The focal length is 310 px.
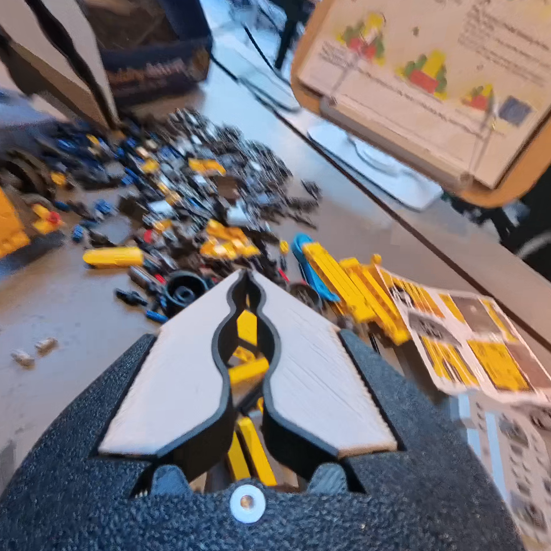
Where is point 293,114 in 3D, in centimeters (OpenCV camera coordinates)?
(2.5, -27.9, 58.7)

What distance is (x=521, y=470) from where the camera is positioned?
0.187m

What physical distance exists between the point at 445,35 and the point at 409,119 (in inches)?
3.67

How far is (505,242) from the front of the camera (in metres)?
1.849

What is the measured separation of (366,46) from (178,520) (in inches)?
20.14

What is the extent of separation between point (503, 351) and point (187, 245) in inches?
12.92

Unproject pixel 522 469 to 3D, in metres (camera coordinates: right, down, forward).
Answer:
(0.146, 0.118, 0.187)

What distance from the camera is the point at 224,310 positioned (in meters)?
0.105

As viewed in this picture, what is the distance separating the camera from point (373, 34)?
0.424 metres

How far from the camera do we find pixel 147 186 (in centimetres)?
29.0

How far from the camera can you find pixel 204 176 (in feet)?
1.062

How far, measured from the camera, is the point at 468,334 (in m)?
0.327

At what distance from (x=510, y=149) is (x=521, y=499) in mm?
399

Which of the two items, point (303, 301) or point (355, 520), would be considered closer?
point (355, 520)

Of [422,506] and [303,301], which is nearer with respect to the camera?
[422,506]

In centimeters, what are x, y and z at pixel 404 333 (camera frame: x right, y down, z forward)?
(10.6, 5.1, 26.6)

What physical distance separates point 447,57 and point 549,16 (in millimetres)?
103

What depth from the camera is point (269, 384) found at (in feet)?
0.252

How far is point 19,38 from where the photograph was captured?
188mm

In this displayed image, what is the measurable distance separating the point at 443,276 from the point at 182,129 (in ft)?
1.188
